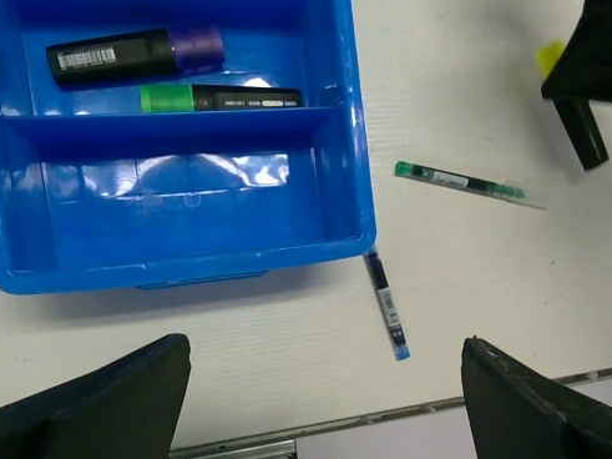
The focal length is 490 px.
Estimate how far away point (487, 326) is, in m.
0.409
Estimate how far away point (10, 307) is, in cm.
30.9
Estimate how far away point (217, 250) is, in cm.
34.2
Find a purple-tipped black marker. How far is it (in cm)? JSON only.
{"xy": [188, 50], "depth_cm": 31.3}
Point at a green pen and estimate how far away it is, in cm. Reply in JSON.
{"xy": [509, 192], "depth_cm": 40.2}
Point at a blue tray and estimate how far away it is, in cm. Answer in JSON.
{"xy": [102, 193], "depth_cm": 31.8}
